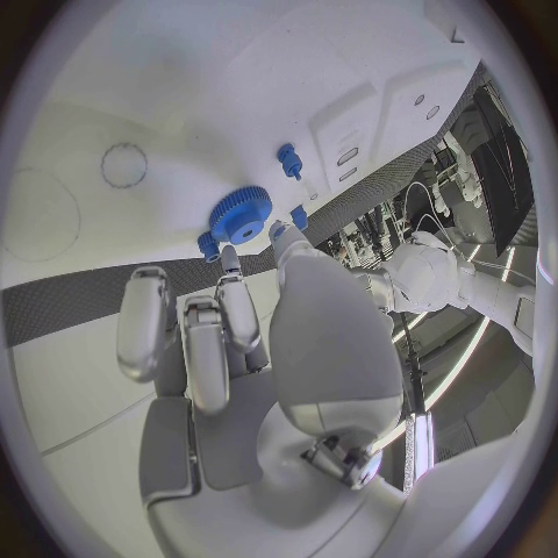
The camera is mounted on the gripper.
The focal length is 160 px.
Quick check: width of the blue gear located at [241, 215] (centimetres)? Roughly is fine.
6
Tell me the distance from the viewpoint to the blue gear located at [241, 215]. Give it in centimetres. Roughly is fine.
13
